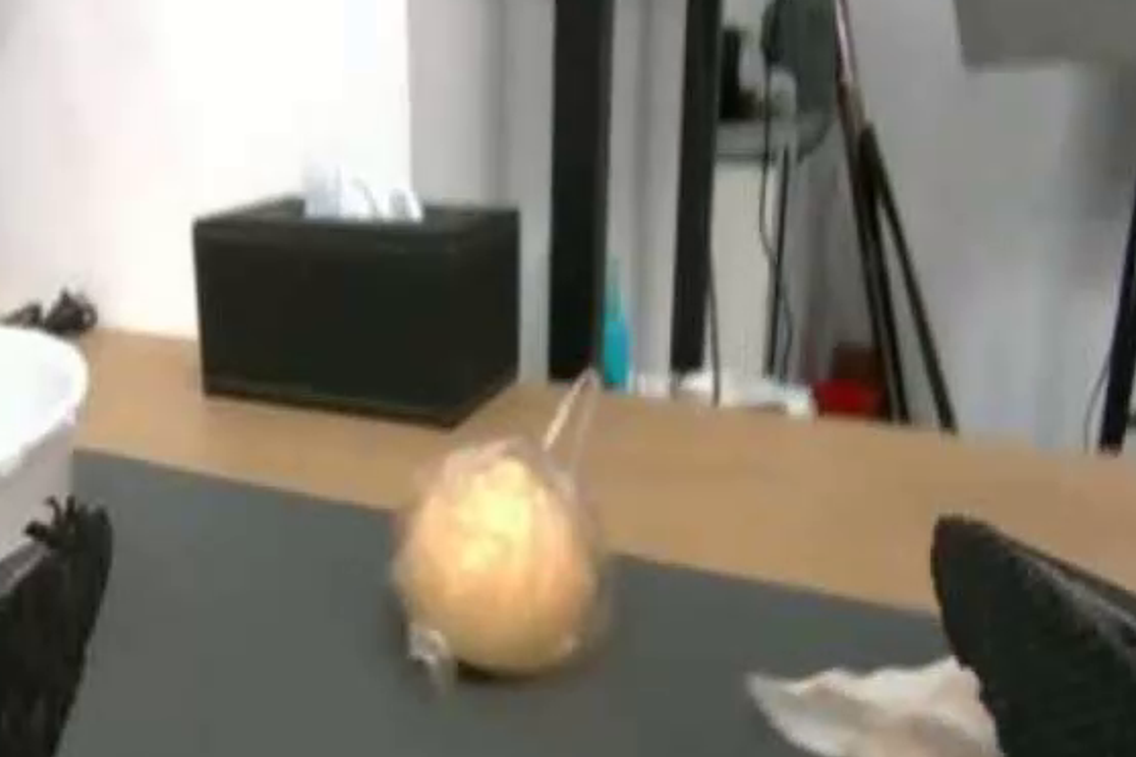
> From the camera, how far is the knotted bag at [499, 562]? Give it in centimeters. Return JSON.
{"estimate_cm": 37.4}
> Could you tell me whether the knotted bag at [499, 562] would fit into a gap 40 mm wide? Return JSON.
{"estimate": false}
